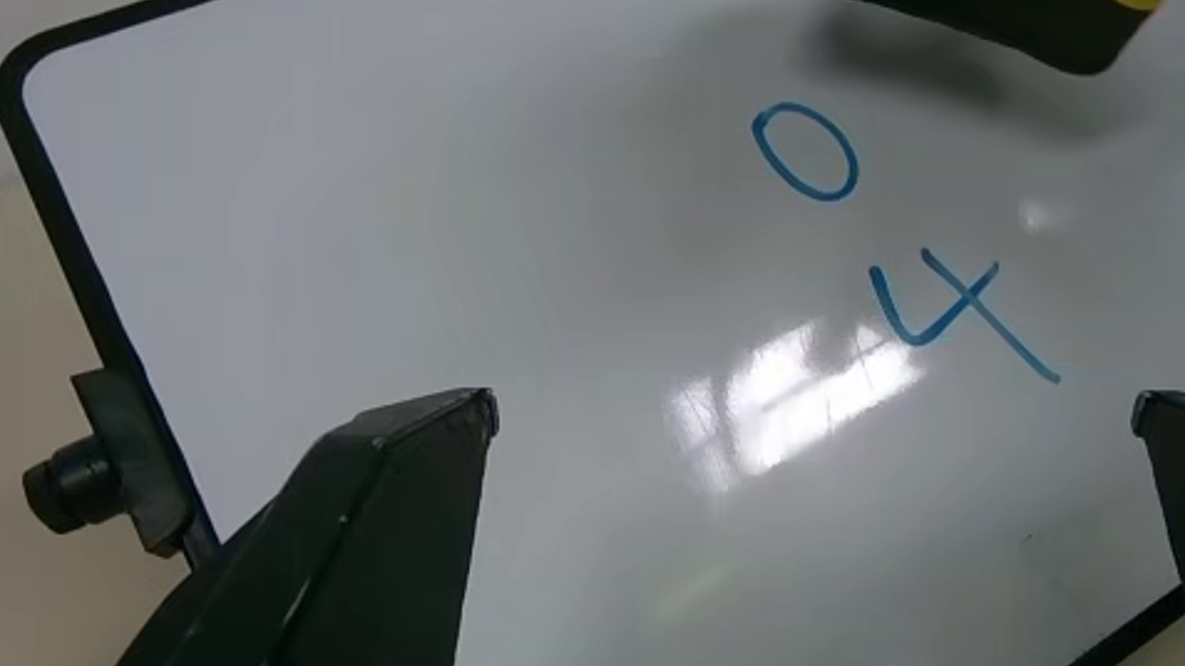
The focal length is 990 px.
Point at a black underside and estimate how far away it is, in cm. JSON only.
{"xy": [1069, 28], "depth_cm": 17.4}
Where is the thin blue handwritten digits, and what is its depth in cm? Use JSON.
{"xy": [970, 294], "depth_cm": 20.1}
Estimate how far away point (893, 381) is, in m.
0.19
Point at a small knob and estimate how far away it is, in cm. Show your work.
Location: (70, 475)
Opposite edges: (33, 509), (113, 469)
Size in the image = √((113 − 33)² + (509 − 469)²) = 89 px
True size ≈ 1.4 cm
Depth = focal length × true size ÷ size in the image = 990 × 1.4 ÷ 89 = 15.6 cm
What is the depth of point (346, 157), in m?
0.19
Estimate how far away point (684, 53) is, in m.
0.21
